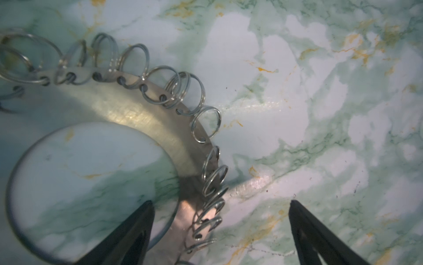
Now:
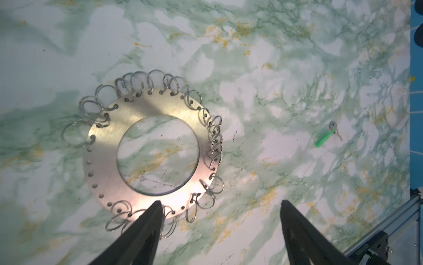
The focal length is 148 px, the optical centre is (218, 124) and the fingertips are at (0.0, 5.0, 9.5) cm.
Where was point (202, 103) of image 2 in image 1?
[327, 147]
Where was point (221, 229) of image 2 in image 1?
out of view
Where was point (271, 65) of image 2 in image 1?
[415, 86]
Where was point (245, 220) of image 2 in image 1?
out of view
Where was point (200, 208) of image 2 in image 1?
out of view
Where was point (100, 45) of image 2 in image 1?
[217, 75]
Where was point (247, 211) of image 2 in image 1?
out of view
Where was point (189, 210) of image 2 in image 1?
out of view
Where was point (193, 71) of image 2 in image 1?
[322, 103]
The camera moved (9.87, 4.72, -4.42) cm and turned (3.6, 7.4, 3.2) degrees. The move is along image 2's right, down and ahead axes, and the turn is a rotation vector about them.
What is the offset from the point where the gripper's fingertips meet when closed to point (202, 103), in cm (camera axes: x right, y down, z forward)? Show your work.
Match in image 1: (327, 147)
Lens distortion: small
Corrected for the turn = (327, 147) rotated by (-3.6, -7.4, -3.2) degrees = (302, 149)
Disparity in x = 302 - 202 = 100 px
Pixels from centre = 302 - 218 = 84 px
Depth = (focal length × move right - pixels from centre × move ahead) / disparity = (148 × 9.87 - 84 × (-4.42)) / 100 = (1460.76 - (-371.28)) / 100 = 1832.04 / 100 = 18.3 cm
Right of the camera = (x - centre x) × depth / focal length = (202 - 218) × 18.3 / 148 = -2.0 cm
Down from the camera = (y - centre y) × depth / focal length = (103 - 124) × 18.3 / 148 = -2.6 cm
From the fingertips = (right, down, depth) - fingertips = (-2.0, -2.6, 18.3) - (0.0, 5.0, 9.5) = (-2.0, -7.6, 8.8) cm
Between the fingers? no
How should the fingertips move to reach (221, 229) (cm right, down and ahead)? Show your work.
Match in image 1: out of view, so can't triangulate
Depth by eye ≈ 20.5 cm
Right of the camera ≈ 0.4 cm
Down from the camera ≈ 13.6 cm
From the fingertips = (right, down, depth) - fingertips = (0.4, 13.6, 20.5) - (0.0, 5.0, 9.5) = (0.4, 8.6, 11.0) cm
Between the fingers? no
